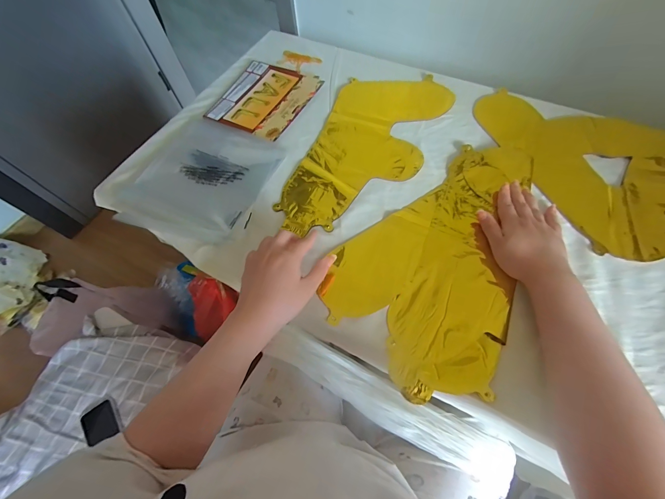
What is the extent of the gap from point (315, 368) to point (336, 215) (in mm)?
309

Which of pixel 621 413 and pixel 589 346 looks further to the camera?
pixel 589 346

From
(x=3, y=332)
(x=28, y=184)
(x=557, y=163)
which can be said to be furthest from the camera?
(x=28, y=184)

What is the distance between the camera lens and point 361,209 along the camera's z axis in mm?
468

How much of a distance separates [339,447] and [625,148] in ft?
2.229

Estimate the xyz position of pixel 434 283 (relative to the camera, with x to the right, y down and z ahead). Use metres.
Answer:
(0.142, 0.046, 0.405)

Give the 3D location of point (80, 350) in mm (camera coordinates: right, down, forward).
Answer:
(-606, 244, 703)

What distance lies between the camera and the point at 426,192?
47.8 cm

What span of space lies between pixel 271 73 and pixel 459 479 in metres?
0.836

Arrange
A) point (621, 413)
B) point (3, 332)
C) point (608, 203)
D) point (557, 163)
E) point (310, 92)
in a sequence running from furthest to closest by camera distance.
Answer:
point (3, 332)
point (310, 92)
point (557, 163)
point (608, 203)
point (621, 413)

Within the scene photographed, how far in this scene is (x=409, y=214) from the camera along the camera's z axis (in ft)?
1.514

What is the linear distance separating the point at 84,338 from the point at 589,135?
114.9 centimetres

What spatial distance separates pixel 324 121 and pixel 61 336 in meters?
1.029

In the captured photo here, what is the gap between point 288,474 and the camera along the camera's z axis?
1.040 ft

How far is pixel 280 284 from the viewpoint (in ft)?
1.116

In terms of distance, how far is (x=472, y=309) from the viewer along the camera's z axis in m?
0.382

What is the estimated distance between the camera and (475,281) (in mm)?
402

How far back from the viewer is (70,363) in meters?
0.713

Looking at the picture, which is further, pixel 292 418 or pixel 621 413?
pixel 292 418

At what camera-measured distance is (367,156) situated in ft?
1.690

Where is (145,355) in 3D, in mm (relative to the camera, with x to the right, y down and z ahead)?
(-446, 253, 696)

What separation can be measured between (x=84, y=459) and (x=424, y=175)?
0.554 metres

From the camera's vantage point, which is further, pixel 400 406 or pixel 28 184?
pixel 28 184
